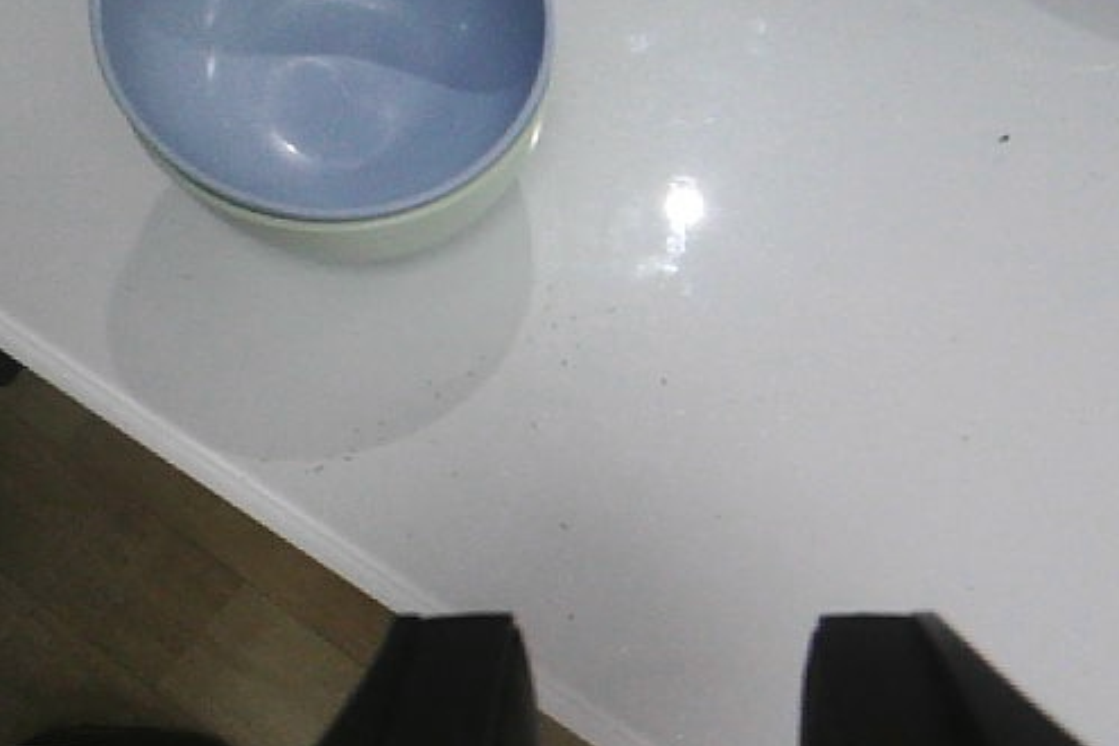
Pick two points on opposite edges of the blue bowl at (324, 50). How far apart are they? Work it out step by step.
Physical span: about 13.1 cm
Edges: (98, 51), (548, 51)
Span in the image = 548 - 98 = 450 px
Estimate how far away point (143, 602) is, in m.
1.086
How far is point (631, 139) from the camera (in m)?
0.417
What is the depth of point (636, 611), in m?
0.347
